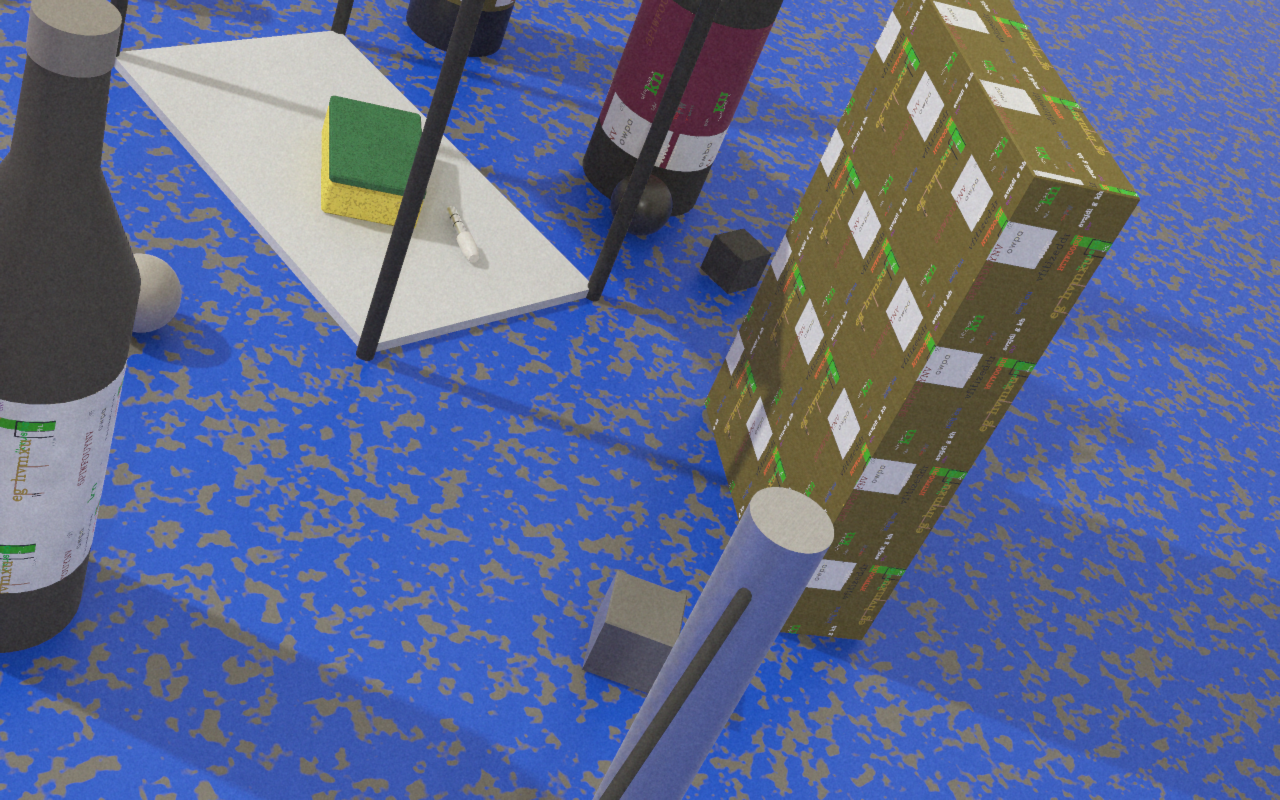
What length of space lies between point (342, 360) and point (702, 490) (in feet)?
0.726

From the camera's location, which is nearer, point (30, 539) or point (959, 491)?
point (30, 539)

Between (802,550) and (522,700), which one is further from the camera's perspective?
(522,700)

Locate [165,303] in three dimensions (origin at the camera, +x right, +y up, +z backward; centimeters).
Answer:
(-25.5, 5.2, -89.7)

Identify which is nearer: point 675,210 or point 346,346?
point 346,346

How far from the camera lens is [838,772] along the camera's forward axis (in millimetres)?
847

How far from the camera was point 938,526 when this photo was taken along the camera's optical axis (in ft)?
3.369

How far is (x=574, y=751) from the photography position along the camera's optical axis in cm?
80.0

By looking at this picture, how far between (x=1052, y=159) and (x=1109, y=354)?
546 millimetres

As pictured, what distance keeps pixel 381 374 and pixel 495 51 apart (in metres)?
0.415

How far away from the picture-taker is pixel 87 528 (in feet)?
2.361

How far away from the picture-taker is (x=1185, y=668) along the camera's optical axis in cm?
100.4

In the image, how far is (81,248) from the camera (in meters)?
0.618

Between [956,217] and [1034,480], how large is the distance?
0.364m

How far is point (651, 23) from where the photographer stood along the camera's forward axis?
3.646 ft

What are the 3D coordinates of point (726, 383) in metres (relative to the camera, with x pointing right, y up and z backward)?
(0.052, 0.010, -1.011)

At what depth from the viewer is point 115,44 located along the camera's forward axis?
58.3 cm
